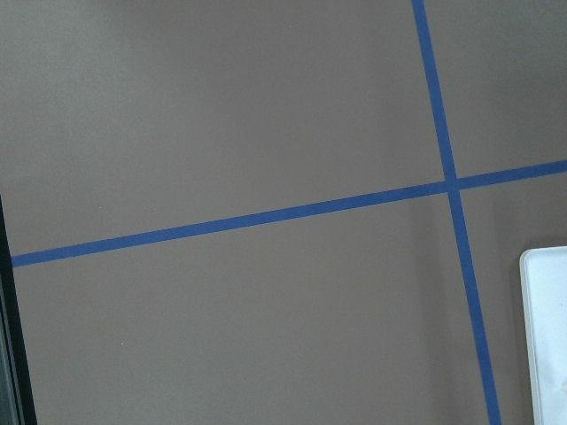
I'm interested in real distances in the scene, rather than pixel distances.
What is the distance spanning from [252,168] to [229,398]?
0.201 m

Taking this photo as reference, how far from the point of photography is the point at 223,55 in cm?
36.5

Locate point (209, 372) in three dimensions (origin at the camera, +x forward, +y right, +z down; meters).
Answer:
(0.359, -0.065, 0.137)

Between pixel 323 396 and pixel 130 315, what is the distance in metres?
0.182

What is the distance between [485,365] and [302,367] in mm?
155

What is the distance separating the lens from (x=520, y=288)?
1.141 feet

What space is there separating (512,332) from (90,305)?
365 millimetres

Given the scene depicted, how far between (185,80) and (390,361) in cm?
30.3

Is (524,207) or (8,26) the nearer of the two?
(524,207)

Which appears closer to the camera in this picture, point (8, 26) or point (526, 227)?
point (526, 227)

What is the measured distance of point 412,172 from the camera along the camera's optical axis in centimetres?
35.5

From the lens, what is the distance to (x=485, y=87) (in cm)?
35.4

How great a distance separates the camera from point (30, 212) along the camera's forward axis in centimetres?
36.9

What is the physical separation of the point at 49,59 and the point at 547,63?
0.440 metres

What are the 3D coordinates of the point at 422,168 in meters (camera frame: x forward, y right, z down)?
(0.354, 0.119, -0.040)

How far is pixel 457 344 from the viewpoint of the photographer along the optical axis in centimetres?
34.9

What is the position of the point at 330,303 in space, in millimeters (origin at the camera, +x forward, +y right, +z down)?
(355, 40, 76)

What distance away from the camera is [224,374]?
35.8 cm

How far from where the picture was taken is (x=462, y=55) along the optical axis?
355 mm

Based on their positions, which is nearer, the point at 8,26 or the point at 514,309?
the point at 514,309

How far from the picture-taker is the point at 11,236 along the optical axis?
14.51 inches
